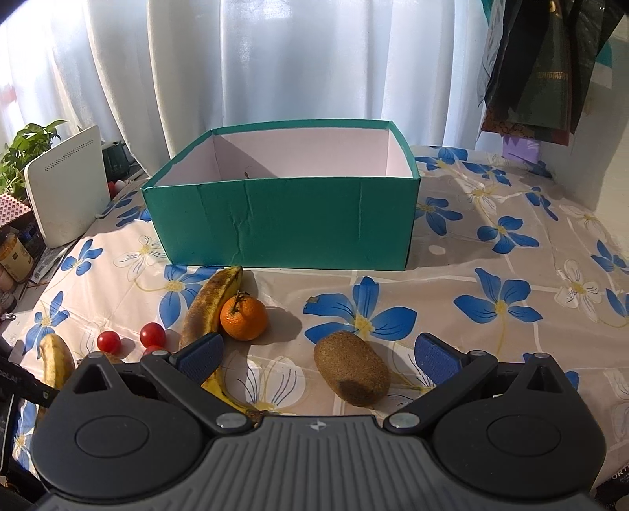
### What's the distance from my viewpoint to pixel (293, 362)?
236 millimetres, roughly.

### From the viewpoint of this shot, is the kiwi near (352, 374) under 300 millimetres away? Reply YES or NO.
YES.

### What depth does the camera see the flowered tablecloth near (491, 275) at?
Its depth is about 296 millimetres.

